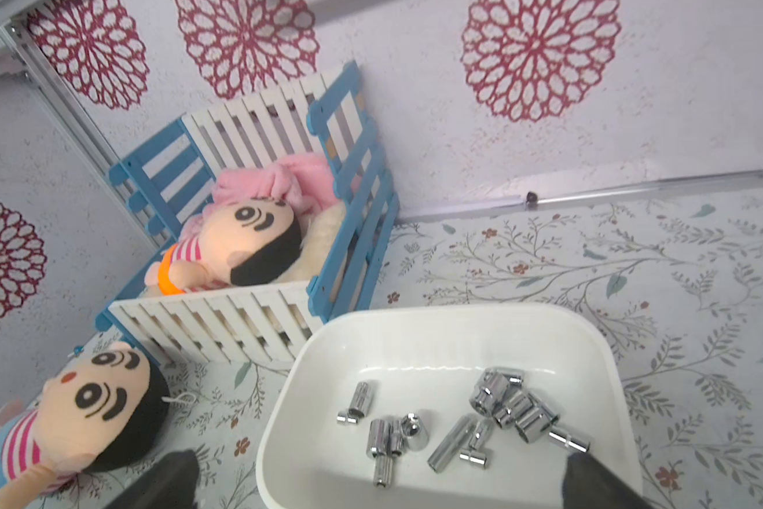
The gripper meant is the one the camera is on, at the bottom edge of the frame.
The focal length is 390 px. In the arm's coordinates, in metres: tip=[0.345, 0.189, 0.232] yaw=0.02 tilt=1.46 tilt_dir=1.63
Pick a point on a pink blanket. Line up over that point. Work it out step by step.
Pink blanket: at (295, 179)
Spot straight below the gripper: below the image
Error right in the image ≈ -0.137 m
Error up in the image ≈ 0.418 m
Image right, in the arm's axes = (cos(yaw), sin(yaw)) = (cos(0.02), sin(0.02)) = (1.000, 0.020)
Image up, in the arm's axes = (-sin(yaw), cos(yaw)) = (-0.020, 1.000)
Move = error right × image right + error up × image up = -0.137 × (1.000, 0.020) + 0.418 × (-0.020, 1.000) = (-0.145, 0.415) m
New position = tip + move = (0.345, 0.189) + (-0.145, 0.415) = (0.200, 0.604) m
Distance to move = √((-0.145)² + 0.415²) = 0.440 m
Lined up to begin with (within 0.02 m)? 0.440 ≥ 0.02, so no
